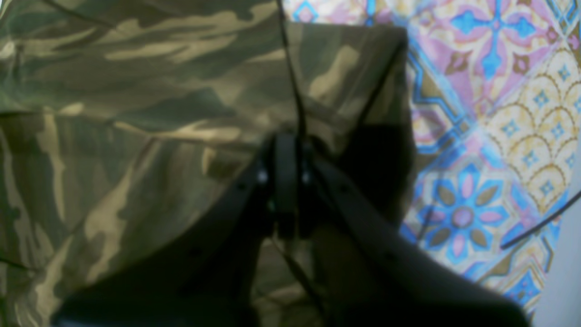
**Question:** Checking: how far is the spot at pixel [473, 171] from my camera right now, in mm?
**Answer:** It's about 180mm away.

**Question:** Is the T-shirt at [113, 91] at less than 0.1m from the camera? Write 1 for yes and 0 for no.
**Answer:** 0

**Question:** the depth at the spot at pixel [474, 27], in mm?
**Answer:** Its depth is about 162mm.

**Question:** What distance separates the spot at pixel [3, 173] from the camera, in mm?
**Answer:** 155mm, roughly.

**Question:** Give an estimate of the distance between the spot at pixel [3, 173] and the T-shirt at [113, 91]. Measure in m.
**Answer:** ~0.093m

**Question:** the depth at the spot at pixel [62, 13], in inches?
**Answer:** Looks like 5.6in.

